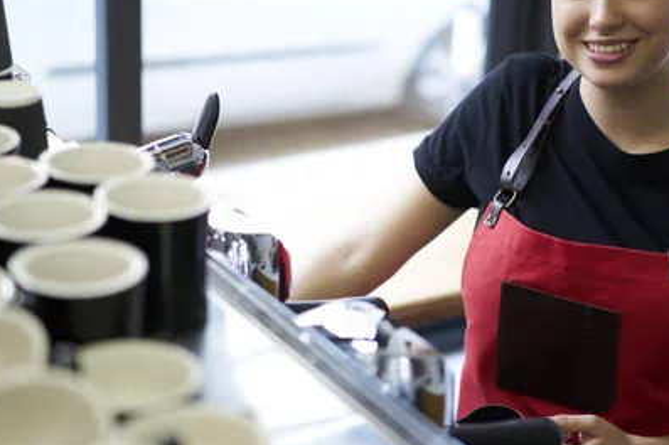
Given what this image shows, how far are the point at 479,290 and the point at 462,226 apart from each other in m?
1.46

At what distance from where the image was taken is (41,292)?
0.92 m

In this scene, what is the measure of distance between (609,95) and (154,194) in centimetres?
87

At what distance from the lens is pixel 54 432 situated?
0.82 metres

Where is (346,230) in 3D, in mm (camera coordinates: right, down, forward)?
(18, 12, 1922)

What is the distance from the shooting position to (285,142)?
371 centimetres

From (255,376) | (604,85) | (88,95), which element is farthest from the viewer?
(88,95)

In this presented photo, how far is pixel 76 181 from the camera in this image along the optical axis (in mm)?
1082

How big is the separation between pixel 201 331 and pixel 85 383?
263 millimetres

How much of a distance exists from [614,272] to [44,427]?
101cm

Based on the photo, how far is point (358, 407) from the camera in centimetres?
105

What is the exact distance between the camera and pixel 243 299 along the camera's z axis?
118cm

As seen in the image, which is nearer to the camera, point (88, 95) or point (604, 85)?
point (604, 85)

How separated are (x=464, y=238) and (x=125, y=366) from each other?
2.29 meters

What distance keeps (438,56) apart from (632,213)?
2214 millimetres

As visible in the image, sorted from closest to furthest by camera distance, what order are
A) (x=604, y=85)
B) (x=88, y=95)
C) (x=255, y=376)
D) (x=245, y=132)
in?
(x=255, y=376) → (x=604, y=85) → (x=88, y=95) → (x=245, y=132)

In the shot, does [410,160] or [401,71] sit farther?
[401,71]

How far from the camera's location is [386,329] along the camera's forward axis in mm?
1116

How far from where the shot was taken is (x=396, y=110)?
3.96 meters

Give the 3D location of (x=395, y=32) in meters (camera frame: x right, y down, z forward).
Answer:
(0.18, -0.57, 3.83)

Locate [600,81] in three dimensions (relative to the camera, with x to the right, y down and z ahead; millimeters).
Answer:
(356, -188, 1686)

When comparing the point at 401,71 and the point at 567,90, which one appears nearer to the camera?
the point at 567,90

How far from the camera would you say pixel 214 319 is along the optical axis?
1.13 m
